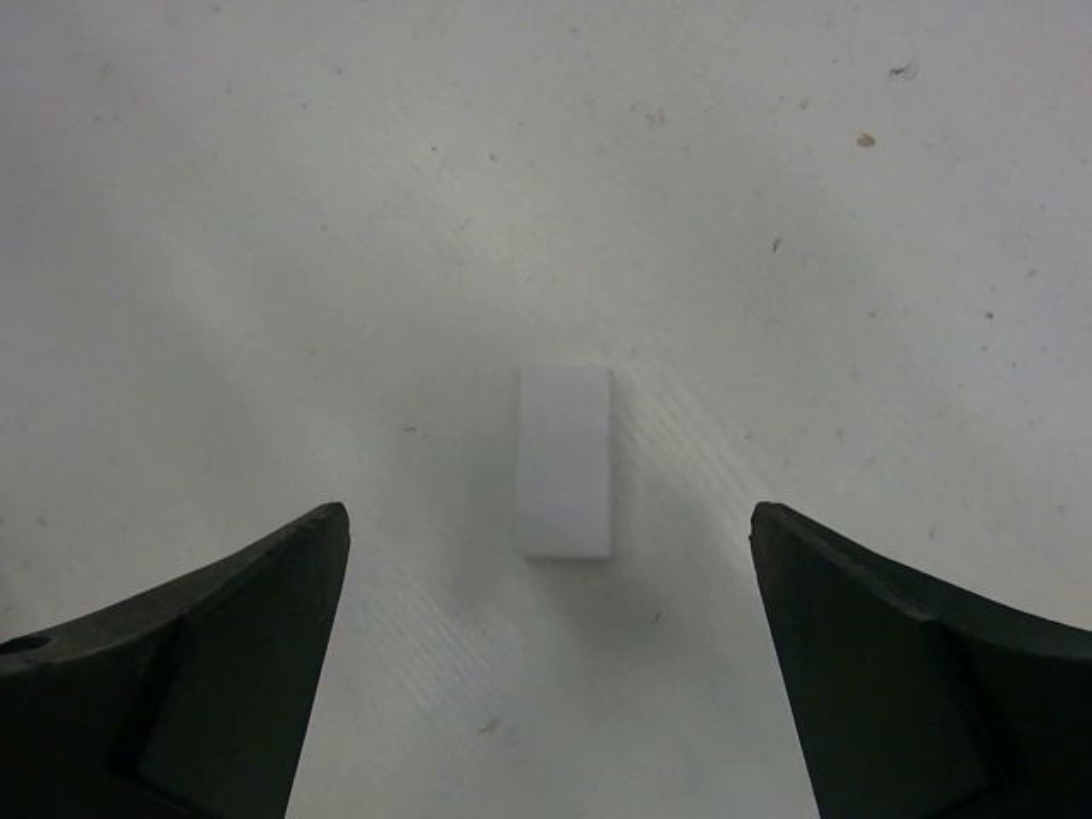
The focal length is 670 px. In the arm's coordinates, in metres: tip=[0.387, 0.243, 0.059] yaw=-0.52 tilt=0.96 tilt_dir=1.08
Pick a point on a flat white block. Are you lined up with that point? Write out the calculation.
Flat white block: pixel (565, 461)
Spot straight below the gripper: (564, 493)
Error right in the picture ≈ 0.000 m
Error up in the picture ≈ 0.010 m
Picture right, in the arm's axes = (cos(yaw), sin(yaw)) = (cos(-0.52), sin(-0.52)) = (0.868, -0.497)
Picture up, in the arm's axes = (-sin(yaw), cos(yaw)) = (0.497, 0.868)
Move = error right × picture right + error up × picture up = 0.000 × (0.868, -0.497) + 0.010 × (0.497, 0.868) = (0.005, 0.009) m
New position = tip + move = (0.387, 0.243) + (0.005, 0.009) = (0.392, 0.252) m
Length of the move = √(0.005² + 0.009²) = 0.010 m
Lined up (within 0.02 m)? 0.010 < 0.02, so yes
